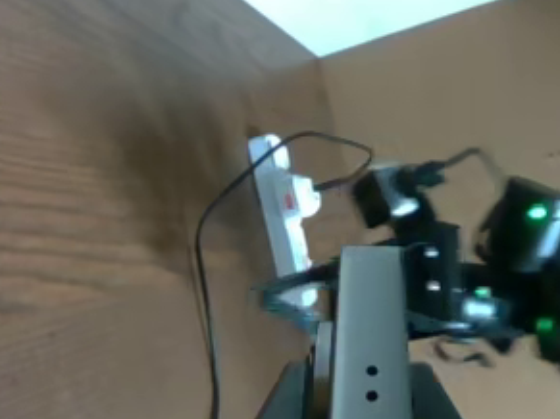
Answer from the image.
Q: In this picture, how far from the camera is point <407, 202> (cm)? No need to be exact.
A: 44 cm.
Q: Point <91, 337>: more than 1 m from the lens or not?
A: Nope.
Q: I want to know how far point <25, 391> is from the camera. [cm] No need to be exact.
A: 37 cm.
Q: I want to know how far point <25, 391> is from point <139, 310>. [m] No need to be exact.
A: 0.12 m.
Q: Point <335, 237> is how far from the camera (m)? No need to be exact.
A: 1.02 m.
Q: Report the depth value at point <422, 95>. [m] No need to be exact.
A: 1.10 m.
